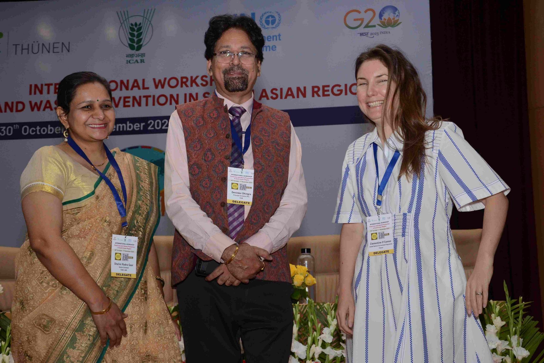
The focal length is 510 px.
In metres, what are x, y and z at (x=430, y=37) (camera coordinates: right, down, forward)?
(1.73, -1.56, 5.57)

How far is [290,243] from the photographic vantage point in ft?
17.2

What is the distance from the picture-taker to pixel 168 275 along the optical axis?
5.38m

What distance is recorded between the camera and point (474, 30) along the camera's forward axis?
567 centimetres

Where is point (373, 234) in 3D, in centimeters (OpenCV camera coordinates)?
(37, 19, 188)

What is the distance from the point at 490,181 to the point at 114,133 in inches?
189

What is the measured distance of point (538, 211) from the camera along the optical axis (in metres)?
5.68

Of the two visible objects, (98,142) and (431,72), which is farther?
(431,72)

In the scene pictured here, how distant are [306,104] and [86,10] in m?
2.85

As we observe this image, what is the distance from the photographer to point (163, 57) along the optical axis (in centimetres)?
585

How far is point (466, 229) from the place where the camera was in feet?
17.9

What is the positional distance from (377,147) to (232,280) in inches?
30.4

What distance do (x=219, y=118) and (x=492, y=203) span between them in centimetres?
113

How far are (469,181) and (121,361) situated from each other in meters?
1.47

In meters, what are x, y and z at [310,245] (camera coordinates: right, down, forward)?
(0.39, 0.66, 5.28)

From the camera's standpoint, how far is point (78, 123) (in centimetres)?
218

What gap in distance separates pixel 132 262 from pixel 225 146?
61 cm

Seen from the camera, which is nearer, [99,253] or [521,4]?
[99,253]

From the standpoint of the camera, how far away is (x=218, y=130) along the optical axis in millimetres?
2162

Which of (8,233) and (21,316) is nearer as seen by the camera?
(21,316)

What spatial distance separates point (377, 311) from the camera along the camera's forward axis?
6.08 ft
